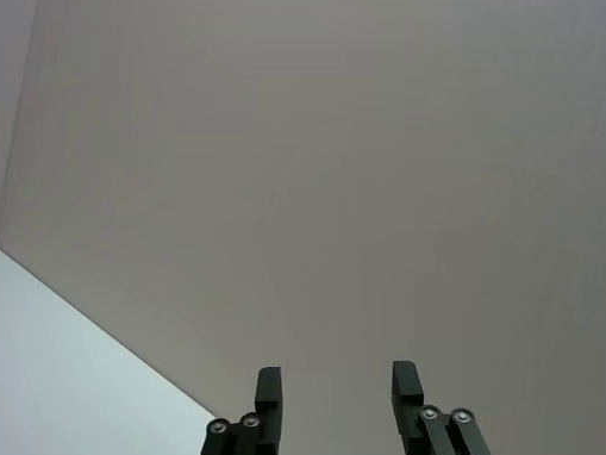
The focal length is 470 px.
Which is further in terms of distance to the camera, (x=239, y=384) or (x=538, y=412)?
(x=239, y=384)

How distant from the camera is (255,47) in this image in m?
0.45

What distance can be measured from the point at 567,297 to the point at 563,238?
0.125 ft

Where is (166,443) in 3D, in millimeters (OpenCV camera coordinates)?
(-117, 186, 400)

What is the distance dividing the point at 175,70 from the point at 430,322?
366 mm

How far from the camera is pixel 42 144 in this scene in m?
0.66

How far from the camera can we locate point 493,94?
1.074ft

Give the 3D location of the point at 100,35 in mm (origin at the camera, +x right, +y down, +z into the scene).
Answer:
(-244, -232, 584)

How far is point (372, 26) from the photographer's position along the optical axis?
382 millimetres

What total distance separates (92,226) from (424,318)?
0.42 meters

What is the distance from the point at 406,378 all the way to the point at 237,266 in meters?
0.32

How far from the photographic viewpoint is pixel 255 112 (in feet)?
1.46

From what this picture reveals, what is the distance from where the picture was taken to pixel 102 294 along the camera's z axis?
0.57 meters

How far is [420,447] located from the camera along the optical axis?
5.34 inches

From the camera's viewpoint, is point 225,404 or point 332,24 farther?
point 225,404

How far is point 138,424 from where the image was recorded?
0.41m

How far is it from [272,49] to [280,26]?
2.1 centimetres

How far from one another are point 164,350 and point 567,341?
0.39m

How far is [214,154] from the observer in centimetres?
47.3

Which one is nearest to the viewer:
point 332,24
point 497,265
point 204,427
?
point 497,265

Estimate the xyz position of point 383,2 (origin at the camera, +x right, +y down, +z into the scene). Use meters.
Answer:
(0.065, -0.179, 0.376)

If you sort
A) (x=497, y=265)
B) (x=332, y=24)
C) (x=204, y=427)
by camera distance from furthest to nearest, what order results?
(x=204, y=427)
(x=332, y=24)
(x=497, y=265)

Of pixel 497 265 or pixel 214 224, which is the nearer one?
pixel 497 265
